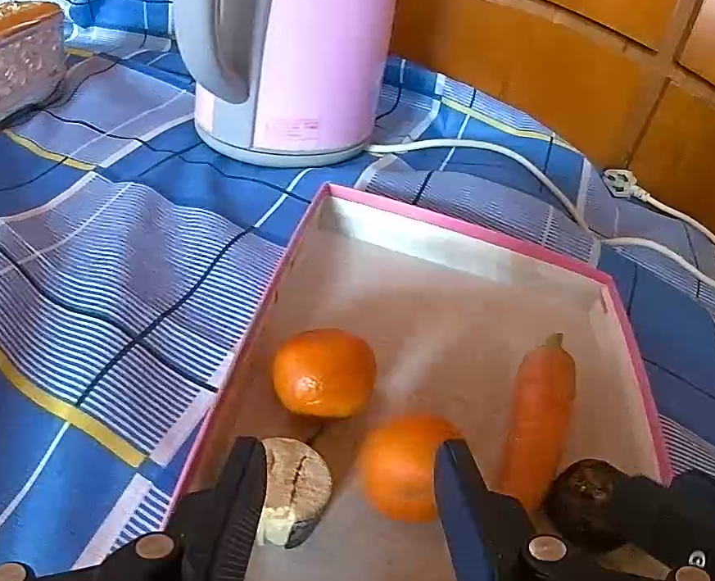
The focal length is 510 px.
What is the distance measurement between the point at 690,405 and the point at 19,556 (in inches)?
14.15

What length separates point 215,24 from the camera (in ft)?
0.779

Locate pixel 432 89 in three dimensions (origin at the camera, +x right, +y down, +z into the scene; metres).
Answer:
(0.074, -0.200, 0.470)

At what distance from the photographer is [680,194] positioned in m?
0.469

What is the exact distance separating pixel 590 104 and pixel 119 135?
1.450 ft

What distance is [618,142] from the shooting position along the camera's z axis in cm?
46.7

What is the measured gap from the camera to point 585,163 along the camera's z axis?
17.85 inches

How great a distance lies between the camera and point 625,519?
0.118 m

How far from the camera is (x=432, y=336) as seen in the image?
0.248 meters

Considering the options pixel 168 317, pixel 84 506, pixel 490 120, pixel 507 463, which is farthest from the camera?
pixel 490 120

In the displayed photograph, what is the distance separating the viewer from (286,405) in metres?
0.181

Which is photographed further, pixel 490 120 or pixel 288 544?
pixel 490 120

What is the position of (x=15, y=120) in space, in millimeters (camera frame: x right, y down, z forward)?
(-289, -150, 340)

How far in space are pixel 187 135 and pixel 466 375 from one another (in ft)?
0.895

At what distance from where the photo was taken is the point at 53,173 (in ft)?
0.979

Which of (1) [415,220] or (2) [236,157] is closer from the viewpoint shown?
(1) [415,220]

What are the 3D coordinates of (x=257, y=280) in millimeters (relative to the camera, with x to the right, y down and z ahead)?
(-50, -5, 251)

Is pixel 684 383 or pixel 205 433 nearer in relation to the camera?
pixel 205 433

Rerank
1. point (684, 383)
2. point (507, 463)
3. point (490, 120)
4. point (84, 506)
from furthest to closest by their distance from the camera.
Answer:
1. point (490, 120)
2. point (684, 383)
3. point (507, 463)
4. point (84, 506)

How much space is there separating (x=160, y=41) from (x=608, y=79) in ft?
1.619

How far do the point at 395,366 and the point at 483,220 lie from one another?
6.29 inches

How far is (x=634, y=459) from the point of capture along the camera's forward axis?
202mm

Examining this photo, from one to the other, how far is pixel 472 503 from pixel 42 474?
0.490 ft
